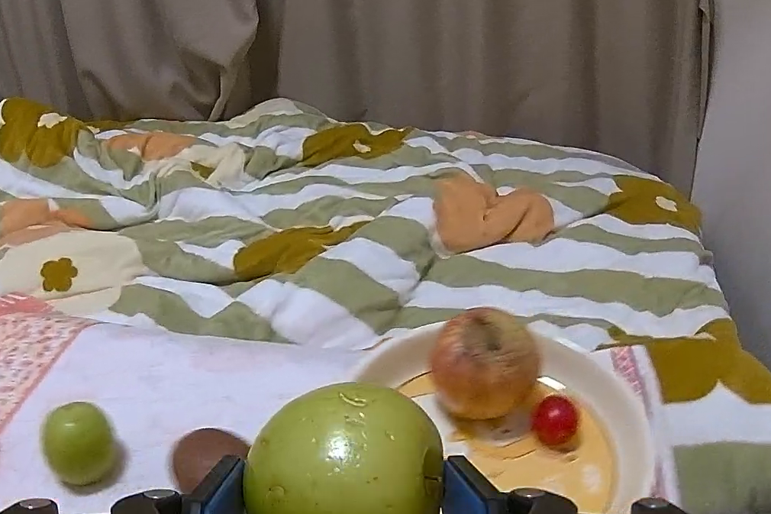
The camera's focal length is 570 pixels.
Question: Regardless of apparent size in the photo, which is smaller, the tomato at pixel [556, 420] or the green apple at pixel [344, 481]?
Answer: the tomato

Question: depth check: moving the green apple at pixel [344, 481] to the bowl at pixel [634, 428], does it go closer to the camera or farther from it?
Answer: farther

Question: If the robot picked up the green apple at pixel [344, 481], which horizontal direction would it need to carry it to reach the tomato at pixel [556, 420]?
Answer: right

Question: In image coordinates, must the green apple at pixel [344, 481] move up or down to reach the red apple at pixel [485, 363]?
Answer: up

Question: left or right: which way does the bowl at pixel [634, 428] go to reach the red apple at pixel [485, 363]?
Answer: left

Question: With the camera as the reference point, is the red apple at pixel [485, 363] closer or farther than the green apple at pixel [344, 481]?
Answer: farther

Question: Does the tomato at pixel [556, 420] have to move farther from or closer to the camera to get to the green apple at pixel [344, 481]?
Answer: closer

